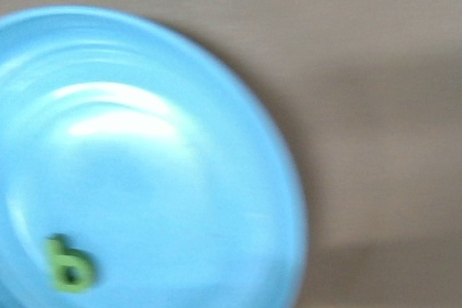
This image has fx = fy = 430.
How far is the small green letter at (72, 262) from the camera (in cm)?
24.1
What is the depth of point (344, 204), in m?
0.21
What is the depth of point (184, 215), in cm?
21.9
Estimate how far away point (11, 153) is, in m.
0.22
